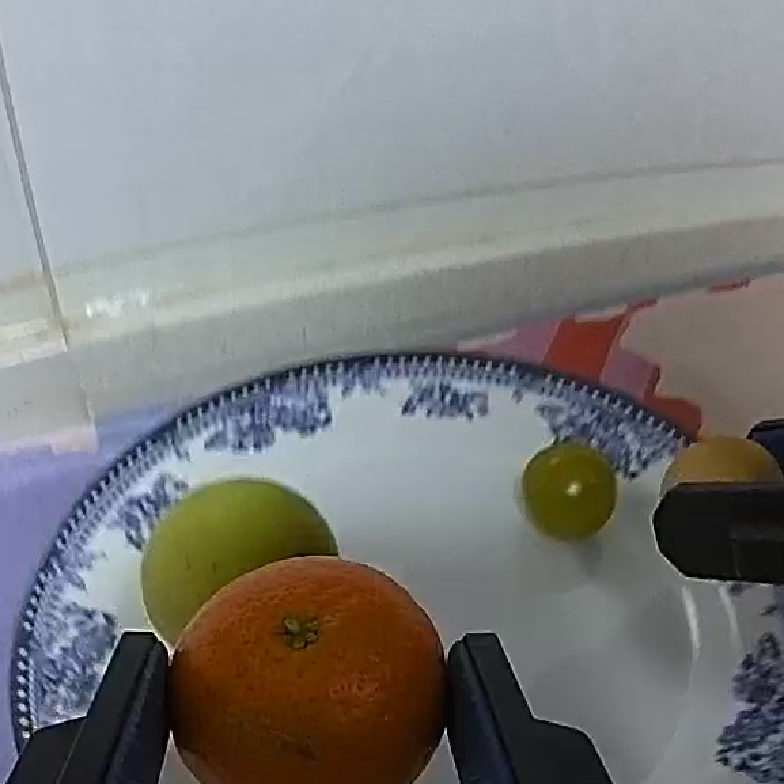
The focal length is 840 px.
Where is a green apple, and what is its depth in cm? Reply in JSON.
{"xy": [230, 527], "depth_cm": 19.2}
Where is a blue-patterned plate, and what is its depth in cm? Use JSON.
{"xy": [697, 686], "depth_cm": 19.2}
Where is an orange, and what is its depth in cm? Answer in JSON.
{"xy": [305, 693], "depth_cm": 10.0}
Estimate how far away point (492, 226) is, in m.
0.299
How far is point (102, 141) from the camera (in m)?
0.242
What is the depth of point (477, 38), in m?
0.254
